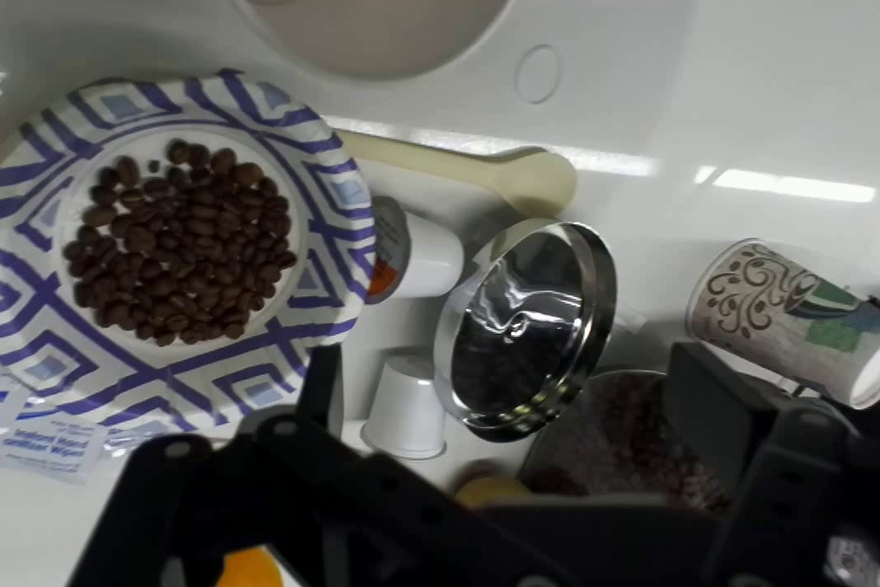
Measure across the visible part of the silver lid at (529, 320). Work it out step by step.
Physical size ~ 13.1 cm
Opposite edges: (462, 421), (591, 229)
Size in pixels = sqrt((591 - 462)**2 + (421 - 229)**2) = 231 px
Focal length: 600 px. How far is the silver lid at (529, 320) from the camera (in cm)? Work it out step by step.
Depth = focal length * physical size / size in pixels = 600 * 13.1 / 231 = 34.0 cm
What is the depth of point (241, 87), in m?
0.206
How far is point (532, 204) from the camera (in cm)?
33.4
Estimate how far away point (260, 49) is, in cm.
24.2
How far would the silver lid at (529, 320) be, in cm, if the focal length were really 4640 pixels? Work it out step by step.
Depth = focal length * physical size / size in pixels = 4640 * 13.1 / 231 = 263.1 cm
